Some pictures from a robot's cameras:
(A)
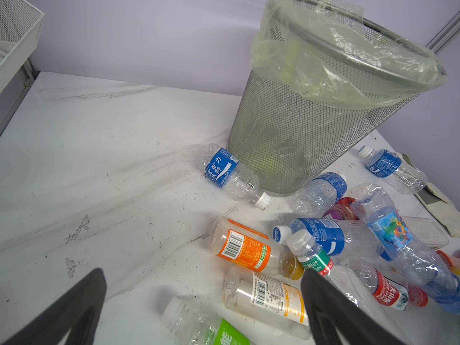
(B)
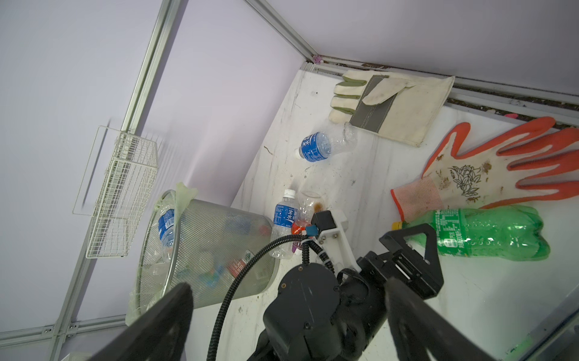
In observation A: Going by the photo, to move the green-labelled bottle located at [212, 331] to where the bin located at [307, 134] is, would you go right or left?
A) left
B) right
B) right
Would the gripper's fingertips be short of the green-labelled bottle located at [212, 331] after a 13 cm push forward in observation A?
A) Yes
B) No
B) No
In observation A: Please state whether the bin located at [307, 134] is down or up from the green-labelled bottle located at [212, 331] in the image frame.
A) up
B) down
A) up
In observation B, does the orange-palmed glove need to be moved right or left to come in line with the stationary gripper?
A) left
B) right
A) left
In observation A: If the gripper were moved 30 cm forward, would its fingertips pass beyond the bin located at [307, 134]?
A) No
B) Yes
B) Yes
